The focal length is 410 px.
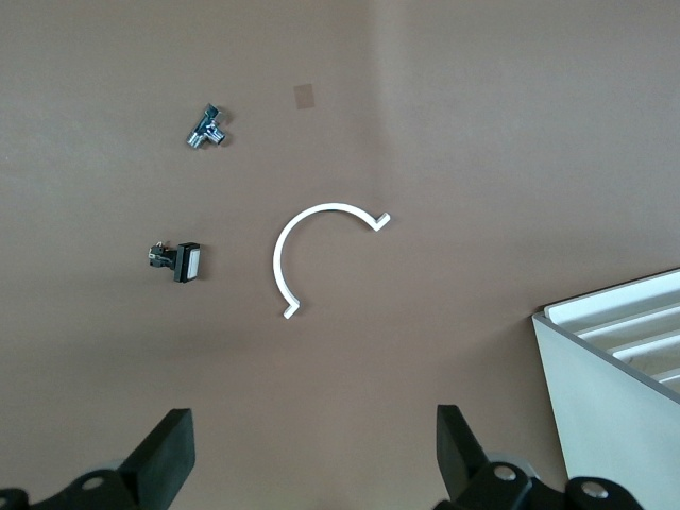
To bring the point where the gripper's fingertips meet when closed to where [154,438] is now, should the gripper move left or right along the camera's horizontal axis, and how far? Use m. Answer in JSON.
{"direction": "left", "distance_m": 0.048}

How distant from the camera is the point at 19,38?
1.661 feet

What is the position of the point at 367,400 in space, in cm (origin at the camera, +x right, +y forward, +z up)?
(3.5, 61.4, -21.0)

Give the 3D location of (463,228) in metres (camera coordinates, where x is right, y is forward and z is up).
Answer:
(0.169, 0.577, 0.043)

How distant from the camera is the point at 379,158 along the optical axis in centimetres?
55.5

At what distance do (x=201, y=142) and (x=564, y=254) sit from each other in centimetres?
52.7

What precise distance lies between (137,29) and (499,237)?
549 mm

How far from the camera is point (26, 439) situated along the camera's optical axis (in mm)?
596

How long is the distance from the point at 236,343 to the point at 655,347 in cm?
51.7

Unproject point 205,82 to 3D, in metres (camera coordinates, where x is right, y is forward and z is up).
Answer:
(-0.177, 0.526, 0.228)

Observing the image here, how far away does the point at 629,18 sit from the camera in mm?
539

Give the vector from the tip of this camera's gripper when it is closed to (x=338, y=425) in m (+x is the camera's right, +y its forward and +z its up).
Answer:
(0.003, 0.454, -0.188)

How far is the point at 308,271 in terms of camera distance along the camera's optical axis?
576mm

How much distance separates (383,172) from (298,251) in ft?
0.518

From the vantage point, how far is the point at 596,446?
51.0 cm

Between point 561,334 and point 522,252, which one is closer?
point 561,334

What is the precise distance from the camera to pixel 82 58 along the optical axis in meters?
0.514

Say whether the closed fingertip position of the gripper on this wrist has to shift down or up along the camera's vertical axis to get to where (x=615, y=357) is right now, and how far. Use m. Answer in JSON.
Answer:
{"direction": "down", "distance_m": 0.042}

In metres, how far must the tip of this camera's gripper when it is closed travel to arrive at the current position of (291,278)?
0.419

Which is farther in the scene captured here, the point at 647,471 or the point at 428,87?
the point at 428,87

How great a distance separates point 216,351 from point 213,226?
17.8 cm

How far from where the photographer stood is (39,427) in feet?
1.950

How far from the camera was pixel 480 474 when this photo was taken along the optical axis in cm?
10.6

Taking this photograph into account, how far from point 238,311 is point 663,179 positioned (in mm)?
630

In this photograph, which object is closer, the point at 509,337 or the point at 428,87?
the point at 428,87
